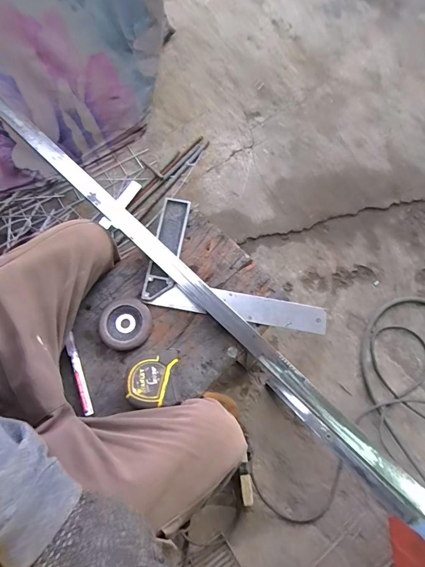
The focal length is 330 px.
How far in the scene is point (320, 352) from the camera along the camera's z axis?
91.0cm

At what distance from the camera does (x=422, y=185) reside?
1069 millimetres

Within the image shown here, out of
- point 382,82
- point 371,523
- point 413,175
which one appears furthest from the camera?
point 382,82

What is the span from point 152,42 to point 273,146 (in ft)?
1.651

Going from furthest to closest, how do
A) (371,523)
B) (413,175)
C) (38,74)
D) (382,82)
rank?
(382,82), (413,175), (38,74), (371,523)

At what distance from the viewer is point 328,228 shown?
103.1 cm

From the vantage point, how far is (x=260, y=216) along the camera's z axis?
102.1 centimetres

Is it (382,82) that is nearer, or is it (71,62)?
(71,62)

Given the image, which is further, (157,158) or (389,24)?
(389,24)

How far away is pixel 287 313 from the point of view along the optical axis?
530 mm

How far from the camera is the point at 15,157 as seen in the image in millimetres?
986

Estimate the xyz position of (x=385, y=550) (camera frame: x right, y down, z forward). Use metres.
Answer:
(0.416, 0.643, 0.791)

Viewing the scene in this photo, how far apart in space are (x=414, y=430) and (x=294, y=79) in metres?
1.206

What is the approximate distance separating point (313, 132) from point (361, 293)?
1.934ft

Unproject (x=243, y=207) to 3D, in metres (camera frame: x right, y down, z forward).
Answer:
(0.097, -0.240, 1.036)

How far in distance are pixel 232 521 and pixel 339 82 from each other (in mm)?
1423

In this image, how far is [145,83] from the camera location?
102.8cm

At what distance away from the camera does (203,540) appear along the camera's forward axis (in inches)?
30.61

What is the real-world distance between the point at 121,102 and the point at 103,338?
836mm

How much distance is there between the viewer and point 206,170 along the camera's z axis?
1077 mm

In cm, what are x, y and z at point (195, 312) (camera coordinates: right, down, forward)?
(-2.8, 4.6, 52.5)

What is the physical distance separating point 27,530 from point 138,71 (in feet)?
3.684
